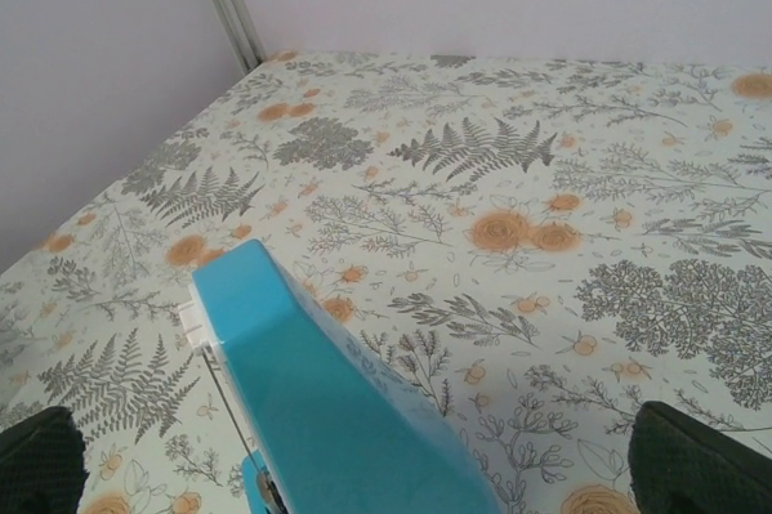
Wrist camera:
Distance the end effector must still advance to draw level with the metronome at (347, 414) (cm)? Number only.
6.5
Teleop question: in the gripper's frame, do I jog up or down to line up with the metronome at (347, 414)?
down
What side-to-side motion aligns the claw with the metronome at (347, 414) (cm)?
left: 0.4
